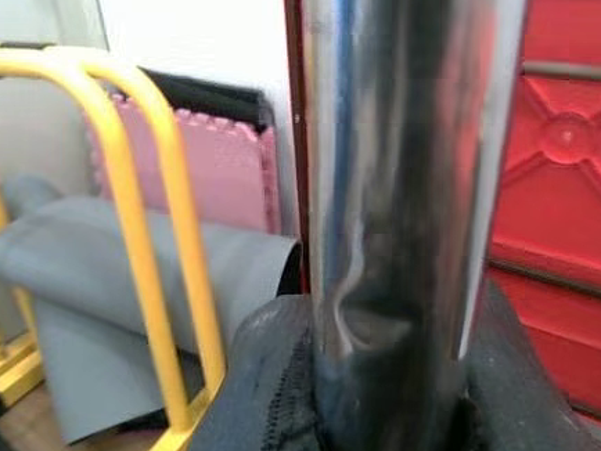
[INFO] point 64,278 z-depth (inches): 41.1
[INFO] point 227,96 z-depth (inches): 43.0
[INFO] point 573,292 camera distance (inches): 31.6
